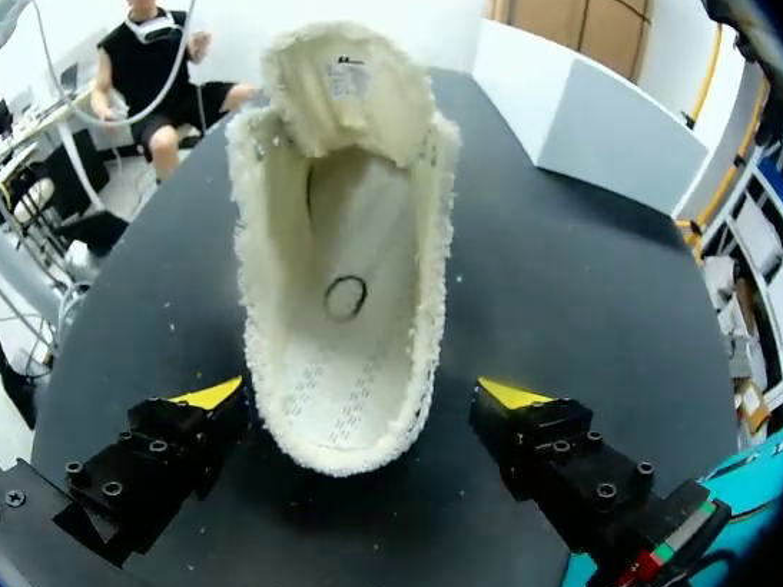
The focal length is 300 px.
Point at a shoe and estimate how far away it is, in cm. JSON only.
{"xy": [341, 225], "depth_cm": 19.7}
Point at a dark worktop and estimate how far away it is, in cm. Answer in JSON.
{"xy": [576, 271], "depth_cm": 19.6}
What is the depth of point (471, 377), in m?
0.150
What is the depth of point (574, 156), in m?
0.261
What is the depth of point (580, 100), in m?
0.207
